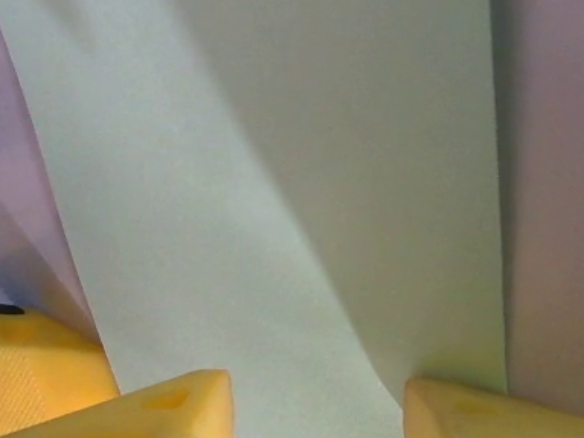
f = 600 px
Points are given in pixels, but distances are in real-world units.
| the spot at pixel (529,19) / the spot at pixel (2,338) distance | 15.0 cm |
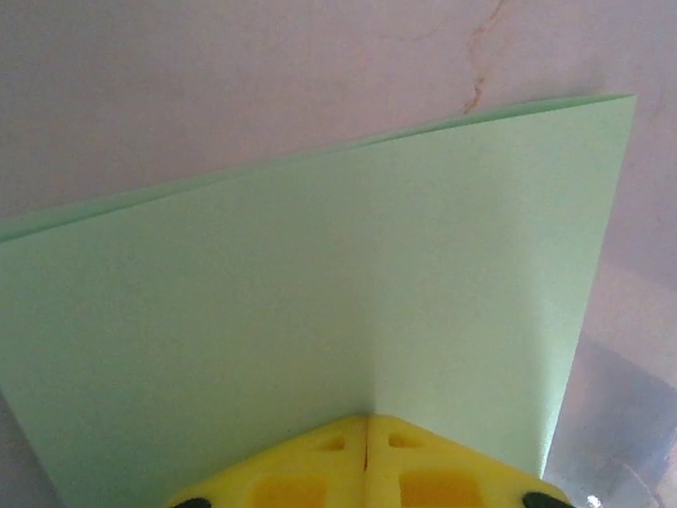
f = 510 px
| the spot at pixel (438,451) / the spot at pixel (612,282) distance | 7.2 cm |
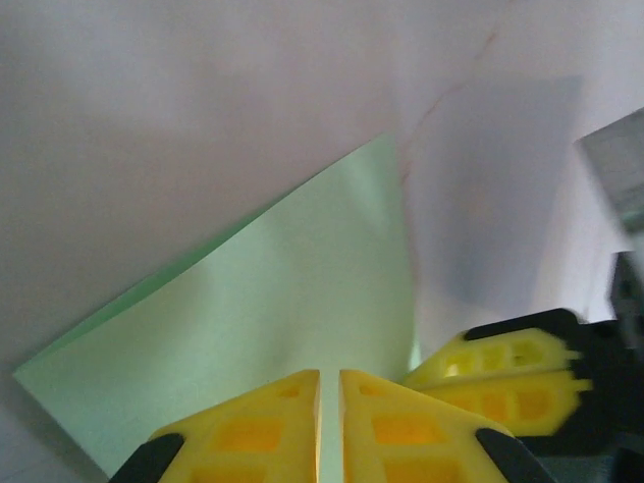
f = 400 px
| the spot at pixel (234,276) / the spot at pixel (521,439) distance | 8.9 cm |
